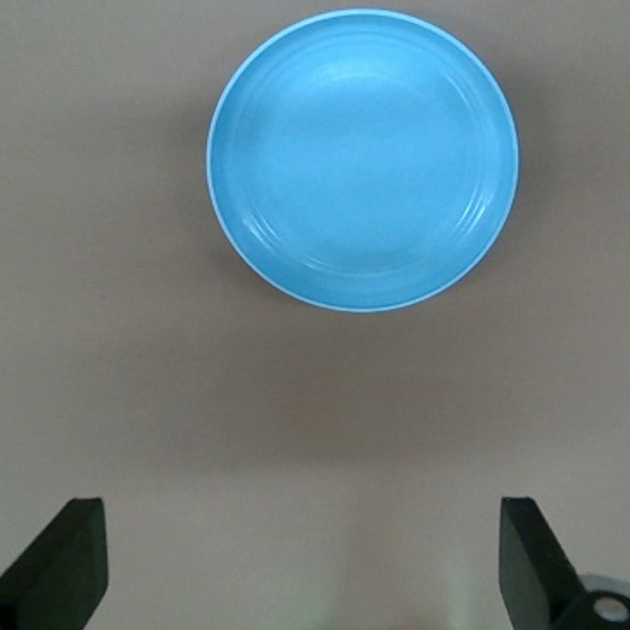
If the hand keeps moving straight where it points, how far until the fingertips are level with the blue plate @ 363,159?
about 285 mm
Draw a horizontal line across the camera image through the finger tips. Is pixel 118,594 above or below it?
below
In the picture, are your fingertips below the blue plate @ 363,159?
yes
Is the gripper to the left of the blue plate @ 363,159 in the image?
yes
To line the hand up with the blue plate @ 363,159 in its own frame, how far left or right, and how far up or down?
right by 20 mm, then up by 103 mm
